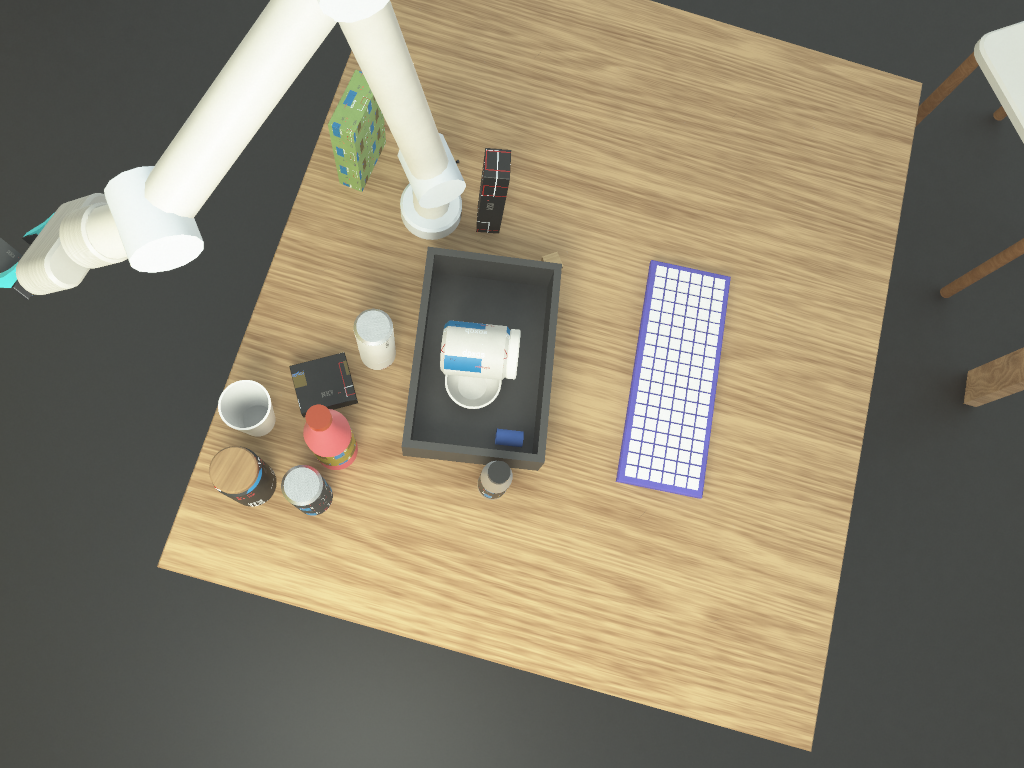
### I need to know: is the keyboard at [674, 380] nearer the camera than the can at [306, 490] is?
No.

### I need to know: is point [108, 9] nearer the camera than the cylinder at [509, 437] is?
No.

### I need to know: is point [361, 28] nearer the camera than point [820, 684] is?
Yes.

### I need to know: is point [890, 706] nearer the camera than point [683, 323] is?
No.

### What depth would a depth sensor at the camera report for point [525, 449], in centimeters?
129

